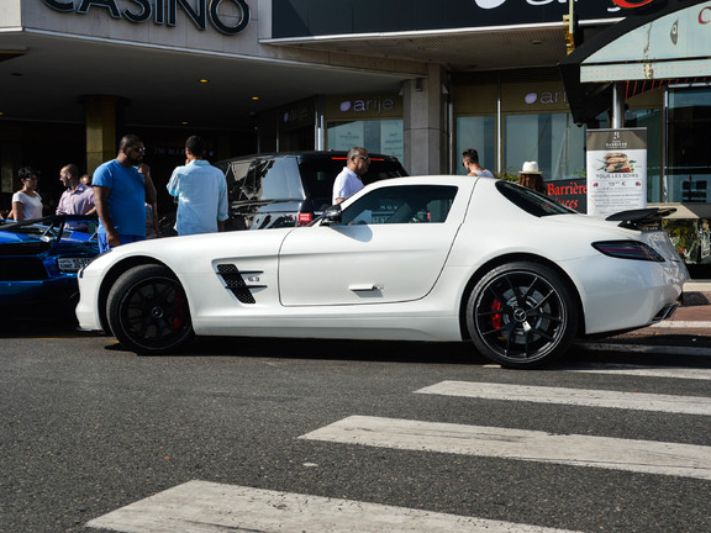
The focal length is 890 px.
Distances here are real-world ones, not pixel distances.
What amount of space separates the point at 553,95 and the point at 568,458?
57.3ft

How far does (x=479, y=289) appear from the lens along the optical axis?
19.9 ft

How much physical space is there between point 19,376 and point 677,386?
4.27 meters

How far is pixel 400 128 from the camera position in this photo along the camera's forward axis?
21.2 metres

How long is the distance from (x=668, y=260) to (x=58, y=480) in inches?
172

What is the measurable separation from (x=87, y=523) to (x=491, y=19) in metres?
14.8

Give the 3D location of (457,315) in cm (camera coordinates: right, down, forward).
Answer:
(71, 34, 615)

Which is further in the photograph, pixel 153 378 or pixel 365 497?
pixel 153 378

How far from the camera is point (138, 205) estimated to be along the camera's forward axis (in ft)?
27.3

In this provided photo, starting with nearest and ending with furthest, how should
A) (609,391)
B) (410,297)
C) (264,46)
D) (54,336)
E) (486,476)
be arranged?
(486,476) < (609,391) < (410,297) < (54,336) < (264,46)

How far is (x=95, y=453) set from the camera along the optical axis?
3970 millimetres

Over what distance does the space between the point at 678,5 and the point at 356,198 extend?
21.3ft

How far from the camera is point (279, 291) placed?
21.6 ft

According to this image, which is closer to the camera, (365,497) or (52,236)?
(365,497)

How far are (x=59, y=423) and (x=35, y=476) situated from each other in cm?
94

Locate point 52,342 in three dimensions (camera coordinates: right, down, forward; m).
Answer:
(-2.67, 0.67, 7.87)

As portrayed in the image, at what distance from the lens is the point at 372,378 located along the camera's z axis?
5.81 m

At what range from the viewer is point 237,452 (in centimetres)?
396

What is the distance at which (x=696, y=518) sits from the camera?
3029 mm

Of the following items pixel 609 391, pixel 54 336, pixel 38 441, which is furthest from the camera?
pixel 54 336

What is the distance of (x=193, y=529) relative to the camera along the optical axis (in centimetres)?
301

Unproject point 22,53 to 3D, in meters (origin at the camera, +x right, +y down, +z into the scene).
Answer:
(-6.48, -4.15, 17.40)

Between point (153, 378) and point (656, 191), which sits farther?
point (656, 191)
